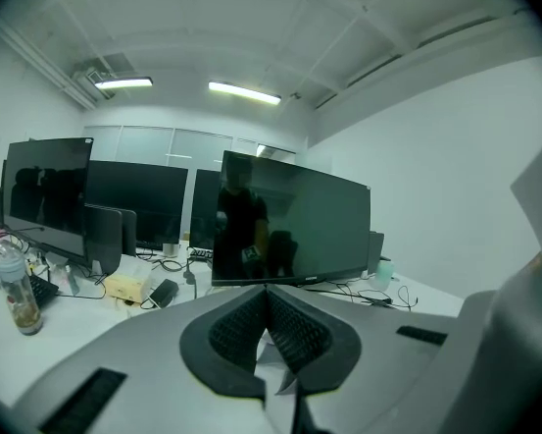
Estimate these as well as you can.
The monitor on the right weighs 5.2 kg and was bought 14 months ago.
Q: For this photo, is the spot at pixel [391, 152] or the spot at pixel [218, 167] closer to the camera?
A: the spot at pixel [391, 152]
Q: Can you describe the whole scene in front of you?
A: I'm looking at white desks crowded with dark computer screens, cables and small items in a room with white walls. Two bright light fittings hang overhead, and there are glass panels along the back. My gripper is in the foreground, and a person is reflected in one of the screens.
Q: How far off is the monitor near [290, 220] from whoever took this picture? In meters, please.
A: 0.45 meters
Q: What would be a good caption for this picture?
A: A gripper's view of switched-off monitors on cluttered white desks in an office.
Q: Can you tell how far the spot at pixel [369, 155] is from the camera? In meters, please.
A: 1.78 meters
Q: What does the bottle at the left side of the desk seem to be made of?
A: It seems to be made of clear plastic.
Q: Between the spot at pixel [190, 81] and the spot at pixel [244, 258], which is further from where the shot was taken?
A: the spot at pixel [190, 81]
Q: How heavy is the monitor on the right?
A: 5.2 kg.
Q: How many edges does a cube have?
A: A cube has 12 edges.
